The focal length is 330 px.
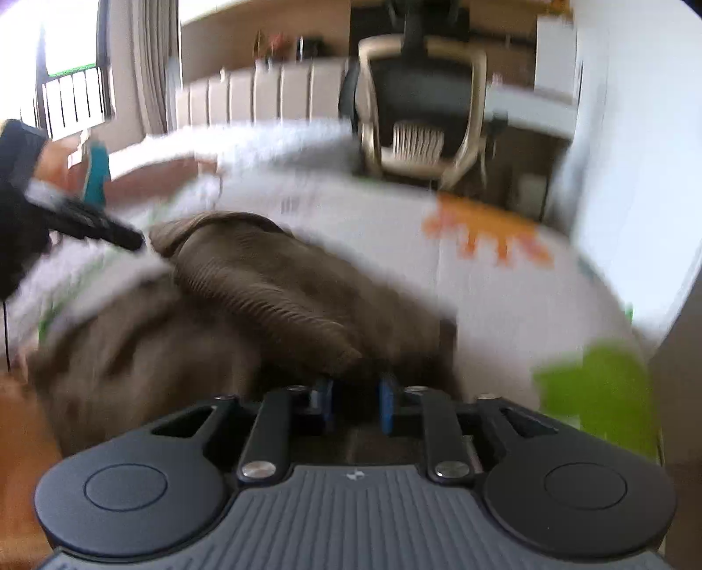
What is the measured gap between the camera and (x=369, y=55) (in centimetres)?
95.6

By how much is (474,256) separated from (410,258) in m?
0.082

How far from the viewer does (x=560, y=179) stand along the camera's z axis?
1398 millimetres

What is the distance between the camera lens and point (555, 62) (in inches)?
42.55

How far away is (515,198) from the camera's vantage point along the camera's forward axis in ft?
5.879

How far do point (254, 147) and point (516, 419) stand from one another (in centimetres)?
117.1

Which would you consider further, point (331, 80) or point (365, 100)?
point (331, 80)

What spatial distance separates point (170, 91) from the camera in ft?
6.453

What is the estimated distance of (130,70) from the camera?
5.618ft

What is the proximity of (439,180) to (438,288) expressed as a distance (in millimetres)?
933

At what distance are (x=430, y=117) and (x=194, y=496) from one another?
4.225ft

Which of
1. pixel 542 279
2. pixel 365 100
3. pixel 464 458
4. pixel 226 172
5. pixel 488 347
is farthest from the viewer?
pixel 365 100

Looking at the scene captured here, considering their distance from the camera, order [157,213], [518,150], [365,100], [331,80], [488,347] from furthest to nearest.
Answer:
[518,150]
[331,80]
[365,100]
[157,213]
[488,347]

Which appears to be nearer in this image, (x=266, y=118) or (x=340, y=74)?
(x=340, y=74)

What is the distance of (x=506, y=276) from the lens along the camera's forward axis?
0.354 m

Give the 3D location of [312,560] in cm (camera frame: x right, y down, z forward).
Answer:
(-0.7, 3.8, 3.7)

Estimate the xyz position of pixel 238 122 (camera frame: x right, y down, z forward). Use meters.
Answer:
(-0.712, -1.065, 1.680)

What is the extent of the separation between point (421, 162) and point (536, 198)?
1.042 meters

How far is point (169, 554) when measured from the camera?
33 mm

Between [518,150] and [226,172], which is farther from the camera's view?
[518,150]

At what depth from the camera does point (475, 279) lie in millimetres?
350

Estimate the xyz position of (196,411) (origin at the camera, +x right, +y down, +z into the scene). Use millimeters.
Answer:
(-43, 30, 78)

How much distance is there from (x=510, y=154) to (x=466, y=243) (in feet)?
5.744
